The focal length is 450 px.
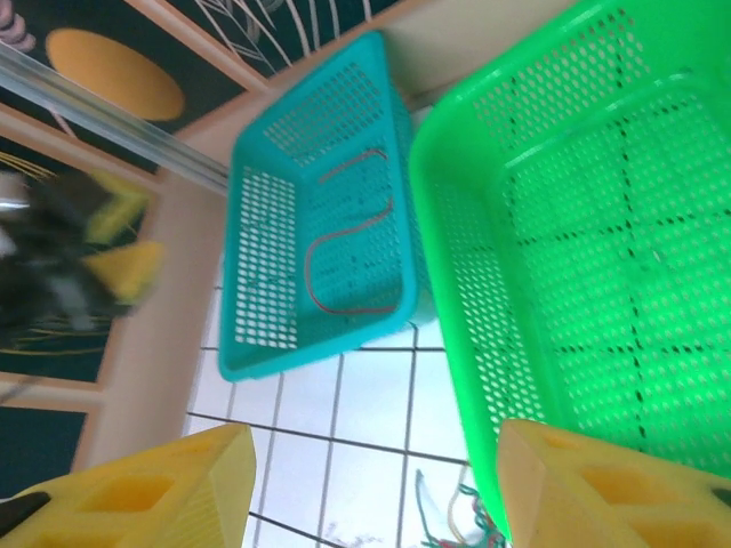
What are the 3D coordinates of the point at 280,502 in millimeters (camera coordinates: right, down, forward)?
(-98, 258, 517)

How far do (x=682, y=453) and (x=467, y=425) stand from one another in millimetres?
145

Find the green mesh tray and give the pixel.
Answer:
[457,285]

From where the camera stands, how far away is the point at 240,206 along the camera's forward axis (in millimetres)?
584

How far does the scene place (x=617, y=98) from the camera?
0.39 meters

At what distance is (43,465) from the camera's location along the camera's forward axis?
24.19 inches

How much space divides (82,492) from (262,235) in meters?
0.54

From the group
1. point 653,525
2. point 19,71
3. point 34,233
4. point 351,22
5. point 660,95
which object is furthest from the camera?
point 19,71

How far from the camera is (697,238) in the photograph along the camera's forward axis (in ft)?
1.08

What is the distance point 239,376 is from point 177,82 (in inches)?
17.03

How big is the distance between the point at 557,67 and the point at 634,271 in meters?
0.18

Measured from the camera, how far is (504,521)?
0.27 metres

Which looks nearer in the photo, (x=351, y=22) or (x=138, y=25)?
(x=351, y=22)

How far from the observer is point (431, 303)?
0.42m

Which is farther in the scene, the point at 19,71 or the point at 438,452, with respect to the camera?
the point at 19,71

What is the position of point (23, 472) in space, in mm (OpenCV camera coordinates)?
(-457, 259, 598)

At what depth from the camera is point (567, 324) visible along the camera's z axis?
37.0cm

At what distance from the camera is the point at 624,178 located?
1.231 feet
